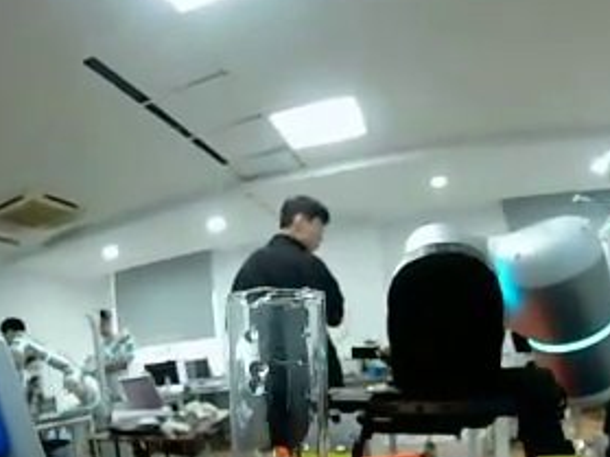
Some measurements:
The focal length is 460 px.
Could you estimate how far pixel (239, 84) is from the camera (meters)? Roughly is fine. Digits only.
Answer:
2.8
pixel (381, 92) further from lens than pixel (141, 68)
True or false?
Answer:
true
Less than 0.41 m from the camera: is that where pixel (353, 407) is? True or false?
Answer:
true
Pick the nearer of pixel (523, 213) and pixel (189, 195).
Answer:
pixel (189, 195)
What's the distance between pixel (353, 407) and pixel (239, 84) (meters)? Roughly is fine. Digits only.
Answer:
2.7
What's the 3D distance pixel (523, 12) to pixel (381, 92) (meters)? Roughly is fine. Digits only.
Answer:
1.1
